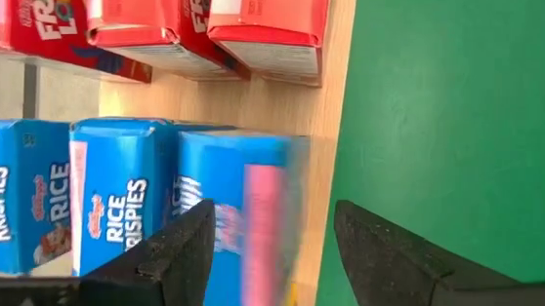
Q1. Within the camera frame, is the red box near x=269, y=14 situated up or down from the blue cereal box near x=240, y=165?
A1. Up

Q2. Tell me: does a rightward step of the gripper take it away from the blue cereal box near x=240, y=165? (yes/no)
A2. Yes

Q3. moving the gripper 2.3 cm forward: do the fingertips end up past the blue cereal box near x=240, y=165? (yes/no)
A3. Yes

